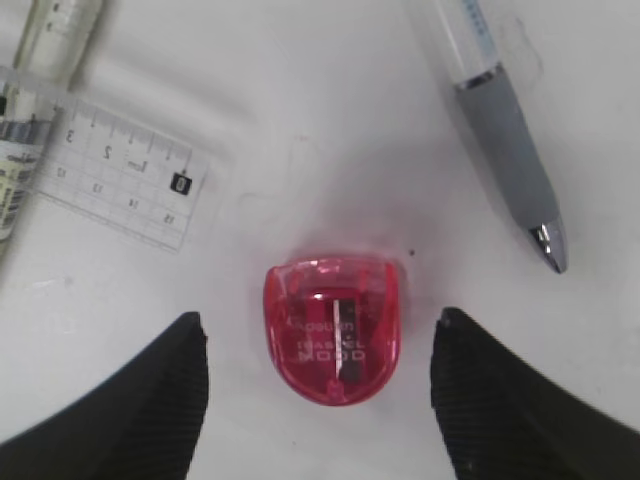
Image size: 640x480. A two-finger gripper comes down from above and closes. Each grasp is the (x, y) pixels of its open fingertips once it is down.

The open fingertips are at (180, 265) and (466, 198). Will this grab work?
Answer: No

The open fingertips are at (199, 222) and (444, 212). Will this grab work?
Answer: No

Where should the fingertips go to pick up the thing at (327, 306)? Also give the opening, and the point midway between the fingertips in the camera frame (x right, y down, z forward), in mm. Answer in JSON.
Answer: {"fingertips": [[236, 319], [439, 317]], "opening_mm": 59, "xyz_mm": [4, 28, 144]}

